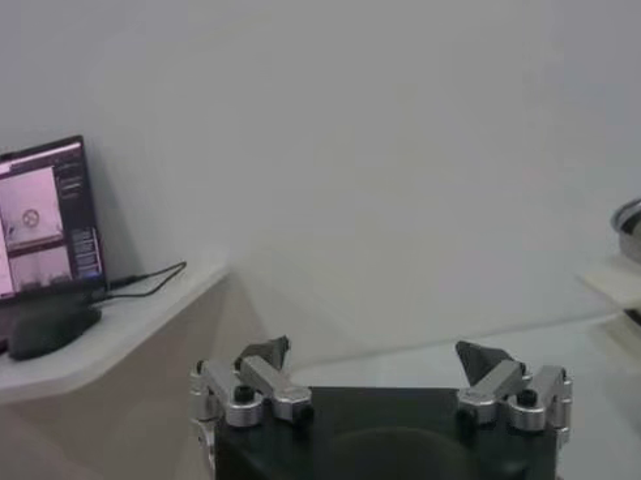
Q1. Estimate the real-world distance between the surface at x=448, y=132 and the surface at x=56, y=176. (in m) Round it.
A1. Roughly 0.62 m

Q2. is the surface at x=586, y=222 nearer to camera compared to the surface at x=142, y=159
A2. Yes

Q3. Please estimate how far the surface at x=586, y=222 lies from the surface at x=209, y=291. (in m) Round it.
A3. Roughly 0.62 m

Q4. In this picture, how far from the camera is the surface at x=525, y=93? (in m) Round it.
A4. Roughly 0.61 m

Q5. Which is farther from the spot the photo was taken from, the surface at x=599, y=269 or the surface at x=209, y=291?
A5. The surface at x=209, y=291

Q6. Depth of the surface at x=448, y=132 from the viewer? (in m) Round it.
A6. Roughly 0.64 m

Q7. Estimate the distance from the camera to the surface at x=56, y=176. (in m) Round it.
A7. Roughly 0.72 m

